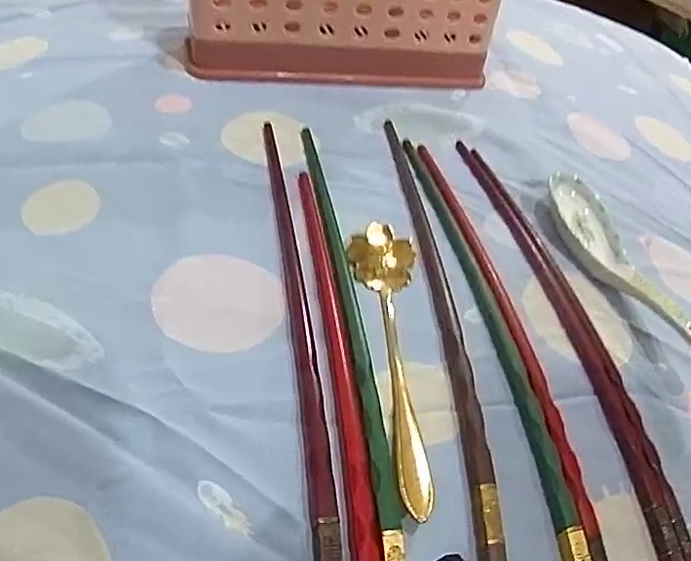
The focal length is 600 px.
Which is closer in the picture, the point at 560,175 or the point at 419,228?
the point at 419,228

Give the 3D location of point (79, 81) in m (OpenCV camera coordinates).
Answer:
(-0.143, -0.120, 0.307)

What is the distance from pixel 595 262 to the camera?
0.26 metres

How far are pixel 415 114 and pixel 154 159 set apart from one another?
145 mm

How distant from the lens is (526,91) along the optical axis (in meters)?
0.38

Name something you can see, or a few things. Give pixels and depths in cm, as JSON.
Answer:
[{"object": "white ceramic spoon", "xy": [617, 264], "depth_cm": 26.8}, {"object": "blue dotted tablecloth", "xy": [29, 362], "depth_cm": 18.1}, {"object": "gold flower-headed spoon", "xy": [395, 353], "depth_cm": 21.3}]

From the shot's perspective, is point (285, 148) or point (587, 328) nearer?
point (587, 328)

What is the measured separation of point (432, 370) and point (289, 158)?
12.4 cm

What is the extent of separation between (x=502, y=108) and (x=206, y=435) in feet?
0.89

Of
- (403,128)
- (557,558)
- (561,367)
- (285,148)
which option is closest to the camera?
(557,558)

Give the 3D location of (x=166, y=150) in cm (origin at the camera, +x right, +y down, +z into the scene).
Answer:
(-8.1, -6.3, 26.9)

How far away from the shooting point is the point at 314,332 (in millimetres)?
213

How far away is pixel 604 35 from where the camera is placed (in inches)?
20.59

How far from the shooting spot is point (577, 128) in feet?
1.18

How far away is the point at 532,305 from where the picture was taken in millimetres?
244

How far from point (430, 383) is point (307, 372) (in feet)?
0.14

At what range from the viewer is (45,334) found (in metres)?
0.19

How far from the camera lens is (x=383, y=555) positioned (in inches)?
6.29
